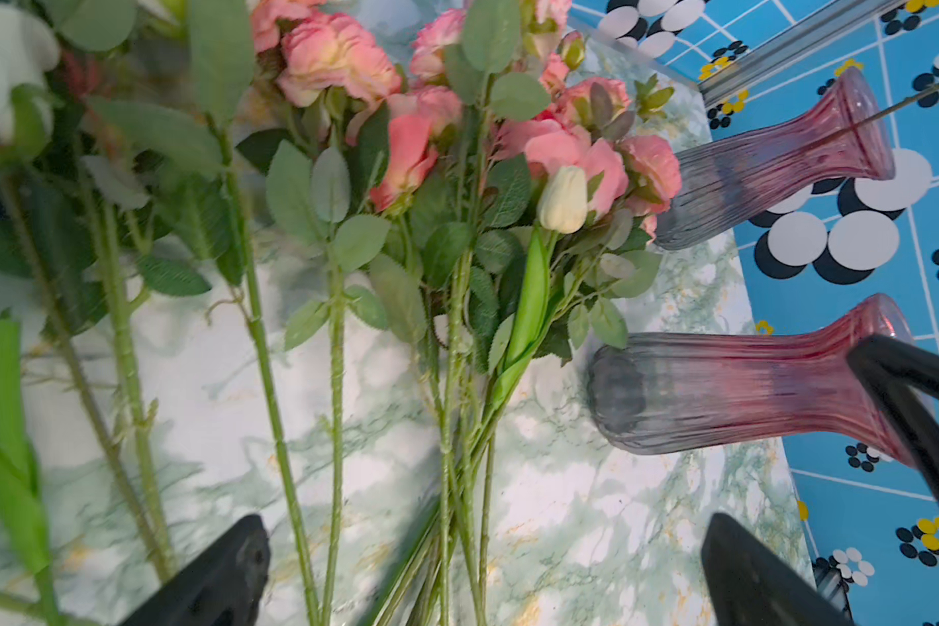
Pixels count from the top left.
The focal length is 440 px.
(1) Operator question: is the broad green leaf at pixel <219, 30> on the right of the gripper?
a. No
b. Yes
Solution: a
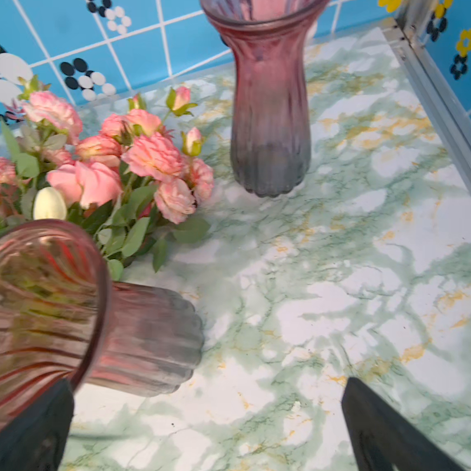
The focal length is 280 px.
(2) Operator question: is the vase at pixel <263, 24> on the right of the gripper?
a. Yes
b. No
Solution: a
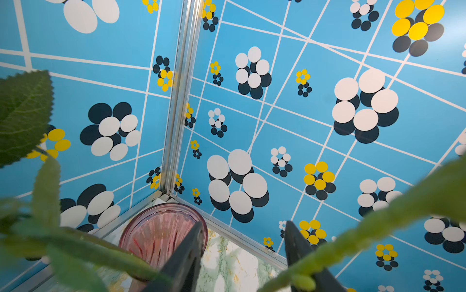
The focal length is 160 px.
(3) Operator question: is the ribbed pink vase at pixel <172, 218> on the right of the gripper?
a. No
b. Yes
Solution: a
